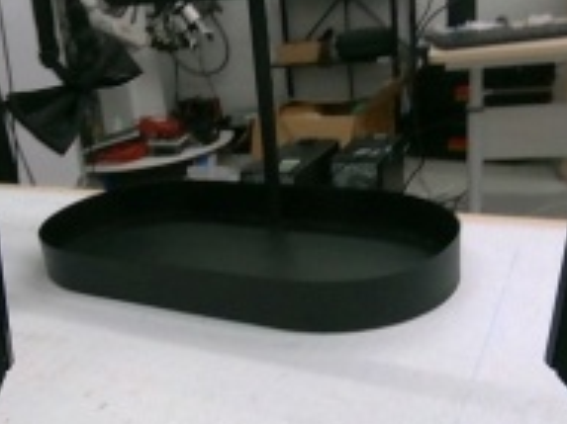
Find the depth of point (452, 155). Roughly 2.92 m.
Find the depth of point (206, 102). Roughly 3.43 m.
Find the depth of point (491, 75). Roughly 2.68 m.
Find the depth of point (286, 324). Roughly 0.34 m.
